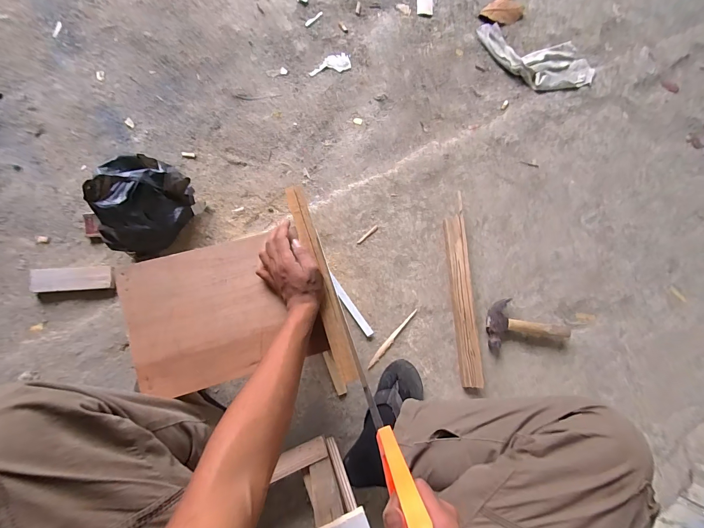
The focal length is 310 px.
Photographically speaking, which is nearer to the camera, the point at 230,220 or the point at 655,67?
the point at 230,220

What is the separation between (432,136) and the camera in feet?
2.82

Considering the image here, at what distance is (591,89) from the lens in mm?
921

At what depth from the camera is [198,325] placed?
0.51 metres

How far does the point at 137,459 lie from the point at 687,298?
1288 millimetres

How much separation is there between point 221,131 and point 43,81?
0.41 metres

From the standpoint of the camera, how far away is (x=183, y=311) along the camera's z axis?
507 mm

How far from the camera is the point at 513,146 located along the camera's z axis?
87.1 cm

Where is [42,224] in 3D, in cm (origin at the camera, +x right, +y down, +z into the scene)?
(-68.9, -8.7, 69.4)

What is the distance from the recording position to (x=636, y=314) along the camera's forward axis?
0.86 meters

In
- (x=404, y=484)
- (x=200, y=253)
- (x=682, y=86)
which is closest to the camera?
(x=404, y=484)

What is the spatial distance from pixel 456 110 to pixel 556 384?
2.563 feet

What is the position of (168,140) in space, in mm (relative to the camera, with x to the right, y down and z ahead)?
(-453, -306, 769)

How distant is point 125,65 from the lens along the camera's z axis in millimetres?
778

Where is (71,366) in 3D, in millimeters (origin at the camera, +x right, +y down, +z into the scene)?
(-588, 216, 653)

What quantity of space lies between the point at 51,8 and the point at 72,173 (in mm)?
441

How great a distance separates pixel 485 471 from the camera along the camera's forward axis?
15.91 inches

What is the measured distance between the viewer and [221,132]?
0.80 meters

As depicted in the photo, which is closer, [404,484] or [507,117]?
[404,484]

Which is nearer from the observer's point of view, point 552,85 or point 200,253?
point 200,253

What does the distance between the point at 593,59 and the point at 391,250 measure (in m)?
0.87

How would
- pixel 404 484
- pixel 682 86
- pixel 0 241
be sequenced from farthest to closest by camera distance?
pixel 682 86
pixel 0 241
pixel 404 484

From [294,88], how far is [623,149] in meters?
0.96
